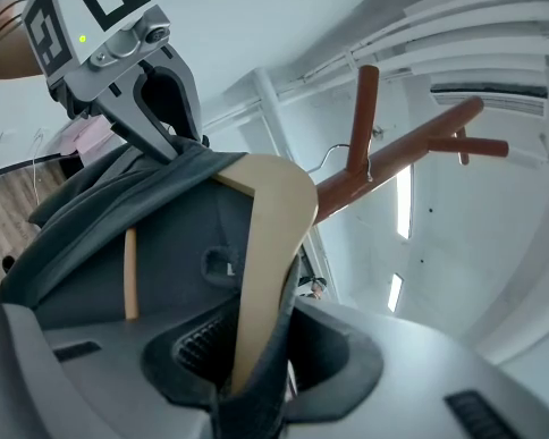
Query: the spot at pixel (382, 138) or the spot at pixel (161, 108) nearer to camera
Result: spot at pixel (161, 108)
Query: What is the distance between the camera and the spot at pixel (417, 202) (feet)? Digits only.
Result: 5.8
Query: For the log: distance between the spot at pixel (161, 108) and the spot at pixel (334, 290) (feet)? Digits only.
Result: 12.0
